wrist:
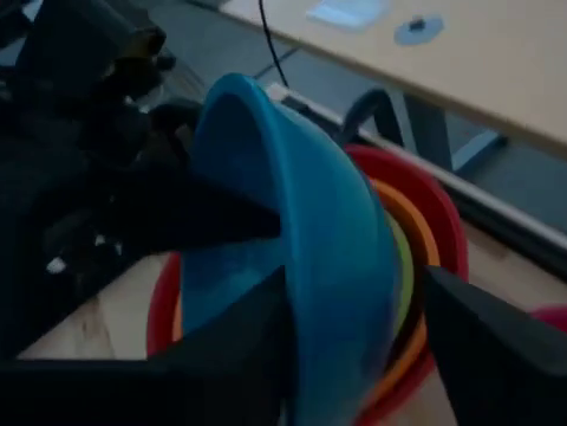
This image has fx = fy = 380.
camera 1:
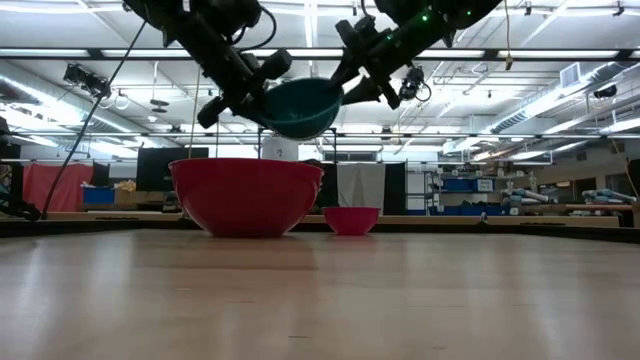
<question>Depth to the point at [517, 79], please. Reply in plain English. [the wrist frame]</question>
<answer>The point at [517, 79] is at a depth of 41.0 centimetres.</answer>
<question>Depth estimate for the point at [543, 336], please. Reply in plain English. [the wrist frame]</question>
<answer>The depth at the point at [543, 336] is 6.1 centimetres.</answer>
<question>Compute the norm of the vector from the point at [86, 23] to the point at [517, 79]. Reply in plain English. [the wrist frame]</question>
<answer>The direct distance between the point at [86, 23] and the point at [517, 79] works out to 42.6 centimetres.</answer>
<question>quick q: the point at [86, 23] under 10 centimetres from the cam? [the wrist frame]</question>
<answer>No.</answer>
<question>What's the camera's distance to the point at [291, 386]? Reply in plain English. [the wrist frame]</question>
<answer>The point at [291, 386] has a depth from the camera of 8.3 centimetres.</answer>
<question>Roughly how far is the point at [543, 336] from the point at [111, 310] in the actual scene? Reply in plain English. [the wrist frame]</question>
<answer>Between the point at [543, 336] and the point at [111, 310], the distance is 52.7 centimetres.</answer>
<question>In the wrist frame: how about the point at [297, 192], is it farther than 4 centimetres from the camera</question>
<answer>Yes.</answer>
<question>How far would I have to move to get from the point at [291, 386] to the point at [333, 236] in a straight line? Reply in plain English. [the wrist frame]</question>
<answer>The distance from the point at [291, 386] to the point at [333, 236] is 3.5 centimetres.</answer>
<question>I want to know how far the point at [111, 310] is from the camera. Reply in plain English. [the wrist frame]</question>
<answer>The point at [111, 310] appears at a camera distance of 50.8 centimetres.</answer>
